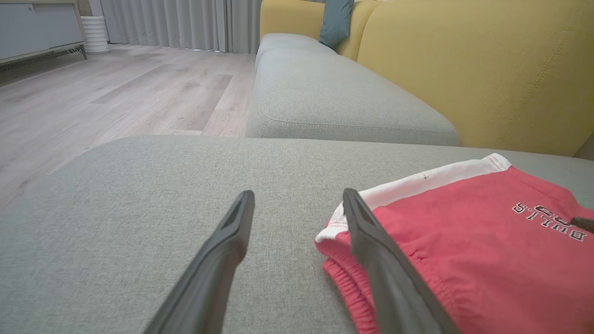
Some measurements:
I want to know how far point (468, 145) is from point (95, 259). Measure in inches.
31.0 inches

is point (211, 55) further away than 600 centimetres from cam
nope

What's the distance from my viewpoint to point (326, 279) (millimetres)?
161 millimetres

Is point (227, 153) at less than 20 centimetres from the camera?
nope

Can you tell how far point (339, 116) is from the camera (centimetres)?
53.8 centimetres

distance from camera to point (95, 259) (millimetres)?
161 millimetres

